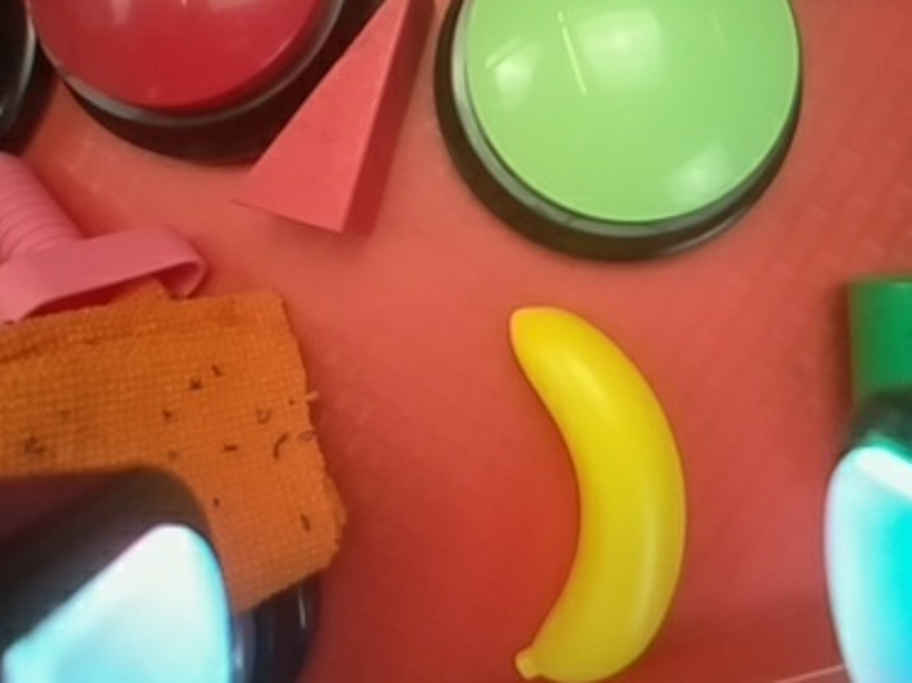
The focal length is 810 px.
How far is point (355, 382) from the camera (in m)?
0.20
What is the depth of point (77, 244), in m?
0.17
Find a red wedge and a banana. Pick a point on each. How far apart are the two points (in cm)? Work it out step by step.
Red wedge: at (342, 111), depth ≈ 17.8 cm
Banana: at (610, 490), depth ≈ 19.1 cm
Offset in the image plane ≈ 10.6 cm
Depth offset = 19.1 − 17.8 = 1.3 cm
Straight-line distance = √(offset in the image plane² + depth offset²) = √(10.6² + 1.3²) = 10.7 cm
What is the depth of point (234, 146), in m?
0.20
